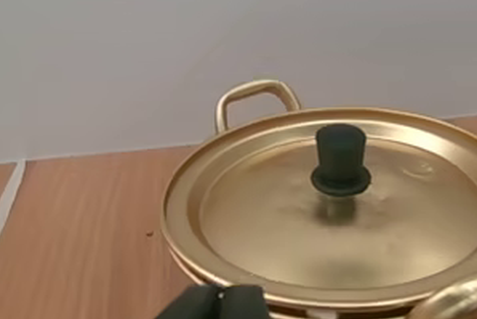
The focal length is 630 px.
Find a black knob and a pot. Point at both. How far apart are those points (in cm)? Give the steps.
Black knob: pixel (340, 175), depth ≈ 28.1 cm
Pot: pixel (380, 223), depth ≈ 26.6 cm
Difference across the image ≈ 2.6 cm
Depth difference = 28.1 - 26.6 = 1.5 cm
Distance = sqrt(difference across the image^2 + depth difference^2) = sqrt(2.6^2 + 1.5^2) = 3.0 cm
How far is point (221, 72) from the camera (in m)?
0.47
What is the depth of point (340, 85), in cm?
48.9
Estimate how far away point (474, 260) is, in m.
0.24
